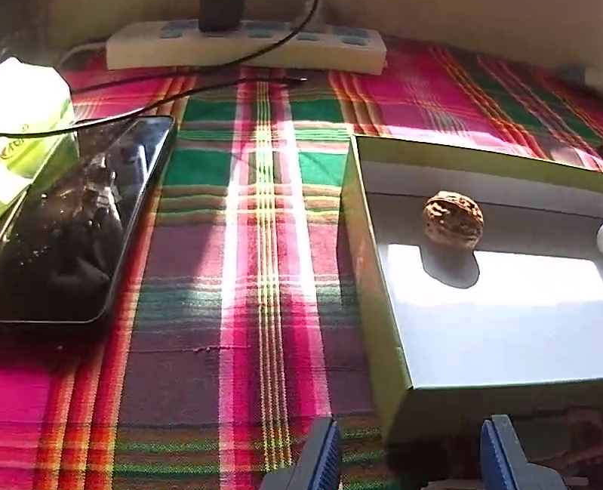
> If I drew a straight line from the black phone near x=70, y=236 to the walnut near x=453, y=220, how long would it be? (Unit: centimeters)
17.9 centimeters or so.
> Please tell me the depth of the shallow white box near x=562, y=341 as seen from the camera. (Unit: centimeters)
Roughly 17.9 centimeters.
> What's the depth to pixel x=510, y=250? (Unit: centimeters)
Around 22.3 centimeters.
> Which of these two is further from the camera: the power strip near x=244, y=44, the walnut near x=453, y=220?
The more distant is the power strip.
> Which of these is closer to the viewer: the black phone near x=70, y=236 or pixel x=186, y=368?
It looks like pixel x=186, y=368 is nearer.
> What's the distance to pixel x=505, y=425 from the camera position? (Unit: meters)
Somewhere near 0.097 meters.
